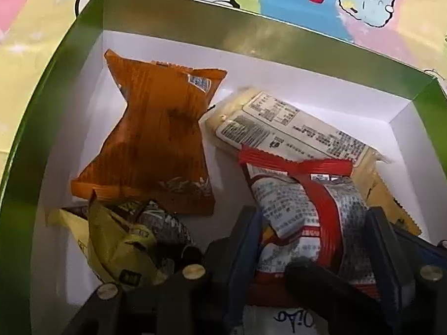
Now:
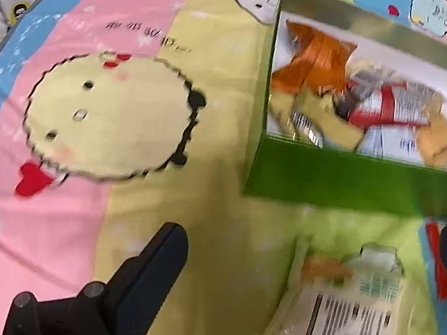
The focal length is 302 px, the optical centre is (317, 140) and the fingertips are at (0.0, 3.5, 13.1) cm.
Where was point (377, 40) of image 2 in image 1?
[270, 58]
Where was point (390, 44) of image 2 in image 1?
[292, 63]
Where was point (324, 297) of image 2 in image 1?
out of view
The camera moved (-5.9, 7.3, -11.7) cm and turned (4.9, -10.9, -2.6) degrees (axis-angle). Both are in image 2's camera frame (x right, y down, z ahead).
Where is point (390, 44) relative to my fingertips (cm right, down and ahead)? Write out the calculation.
Match in image 1: (292, 63)
Lens distortion: too large to triangulate
Depth ≈ 32.7 cm
Right of the camera ≈ 8.4 cm
Down from the camera ≈ -11.0 cm
Offset = (right, down, depth) - fingertips = (8.4, -11.0, 32.7) - (0.0, 3.5, 13.1) = (8.4, -14.5, 19.6) cm
Between the fingers? no
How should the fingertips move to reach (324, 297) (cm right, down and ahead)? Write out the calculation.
Match in image 1: out of view, so can't triangulate
Depth ≈ 16.3 cm
Right of the camera ≈ 0.5 cm
Down from the camera ≈ 9.4 cm
Offset = (right, down, depth) - fingertips = (0.5, 9.4, 16.3) - (0.0, 3.5, 13.1) = (0.5, 5.9, 3.2) cm
Between the fingers? no
